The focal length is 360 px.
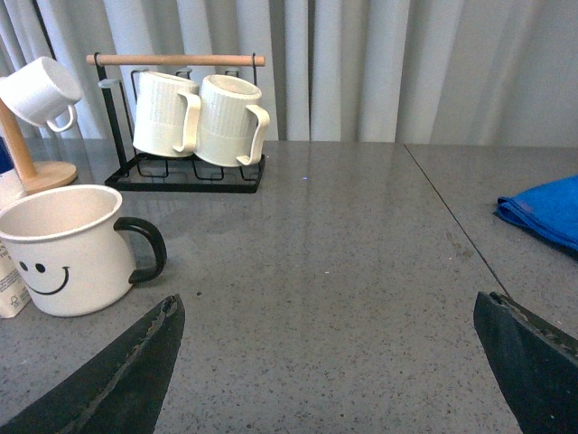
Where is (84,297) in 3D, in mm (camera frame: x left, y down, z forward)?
(171, 64, 297)

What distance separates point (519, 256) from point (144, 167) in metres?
0.56

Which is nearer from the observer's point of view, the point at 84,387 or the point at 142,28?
the point at 84,387

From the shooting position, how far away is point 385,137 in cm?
74.8

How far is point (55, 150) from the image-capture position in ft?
2.29

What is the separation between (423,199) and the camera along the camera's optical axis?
0.51 meters

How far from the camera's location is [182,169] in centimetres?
59.6

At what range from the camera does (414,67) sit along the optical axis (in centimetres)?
68.7

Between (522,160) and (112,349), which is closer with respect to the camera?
(112,349)

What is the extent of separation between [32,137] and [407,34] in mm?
795

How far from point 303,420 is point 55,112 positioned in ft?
1.69

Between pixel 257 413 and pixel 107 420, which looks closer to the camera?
pixel 107 420

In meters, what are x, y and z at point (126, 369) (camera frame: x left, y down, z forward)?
(0.033, 0.030, 0.071)

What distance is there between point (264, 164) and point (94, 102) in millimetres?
400

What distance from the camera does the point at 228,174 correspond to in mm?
576

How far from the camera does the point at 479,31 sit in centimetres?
66.5

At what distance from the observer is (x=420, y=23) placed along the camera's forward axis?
646 mm
